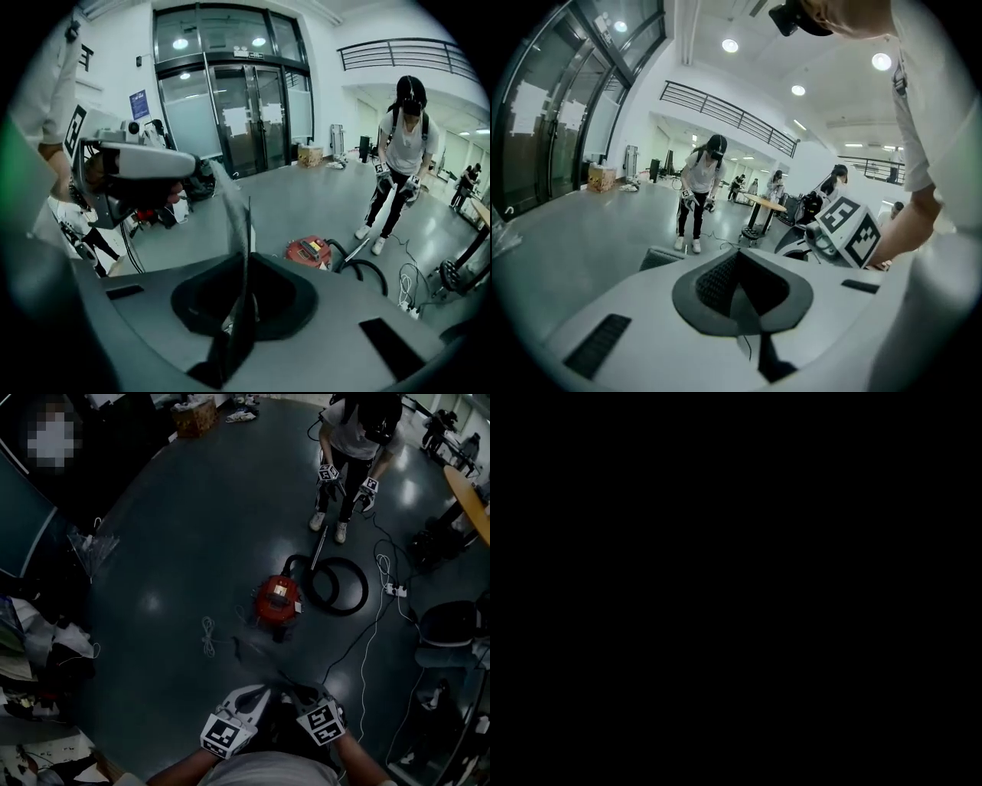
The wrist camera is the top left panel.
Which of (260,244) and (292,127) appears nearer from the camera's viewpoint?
(260,244)

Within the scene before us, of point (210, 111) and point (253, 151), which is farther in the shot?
point (253, 151)

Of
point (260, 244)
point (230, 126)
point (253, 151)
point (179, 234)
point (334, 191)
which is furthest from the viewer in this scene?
point (253, 151)

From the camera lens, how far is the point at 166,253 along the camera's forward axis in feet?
3.91

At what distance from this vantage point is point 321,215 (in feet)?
4.59

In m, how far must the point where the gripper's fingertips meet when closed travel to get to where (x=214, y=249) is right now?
1.28

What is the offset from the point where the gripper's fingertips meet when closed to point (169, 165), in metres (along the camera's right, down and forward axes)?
(-0.080, -0.088, 0.007)

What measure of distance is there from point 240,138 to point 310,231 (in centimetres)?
221.1

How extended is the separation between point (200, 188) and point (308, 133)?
3.24 m

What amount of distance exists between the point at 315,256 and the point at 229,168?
7.919 ft

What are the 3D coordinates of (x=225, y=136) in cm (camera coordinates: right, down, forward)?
(-44.8, -124.0, 223.8)

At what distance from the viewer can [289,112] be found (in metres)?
2.38

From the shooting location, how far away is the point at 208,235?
1.38m

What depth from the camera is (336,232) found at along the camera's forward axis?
3.699 ft

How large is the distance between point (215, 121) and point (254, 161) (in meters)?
1.26

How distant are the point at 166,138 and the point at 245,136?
1.60 m

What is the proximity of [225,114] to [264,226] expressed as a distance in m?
2.22

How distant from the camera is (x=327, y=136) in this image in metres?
2.77

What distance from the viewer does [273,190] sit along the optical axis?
209.5cm

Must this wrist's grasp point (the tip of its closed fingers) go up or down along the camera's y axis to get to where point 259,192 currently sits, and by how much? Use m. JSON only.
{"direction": "up", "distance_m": 0.115}

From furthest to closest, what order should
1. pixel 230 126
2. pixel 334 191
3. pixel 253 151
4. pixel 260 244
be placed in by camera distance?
pixel 253 151 > pixel 230 126 > pixel 334 191 > pixel 260 244

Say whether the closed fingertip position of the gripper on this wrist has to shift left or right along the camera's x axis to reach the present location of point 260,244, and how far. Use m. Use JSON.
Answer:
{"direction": "right", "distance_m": 0.156}

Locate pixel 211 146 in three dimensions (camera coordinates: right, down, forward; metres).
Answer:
(-0.740, -1.037, 2.262)

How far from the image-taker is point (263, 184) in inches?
92.67

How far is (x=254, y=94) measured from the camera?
6.546 feet

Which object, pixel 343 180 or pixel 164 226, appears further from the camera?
pixel 343 180

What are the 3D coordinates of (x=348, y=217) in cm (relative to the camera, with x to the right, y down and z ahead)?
(136.6, 29.6, 125.8)
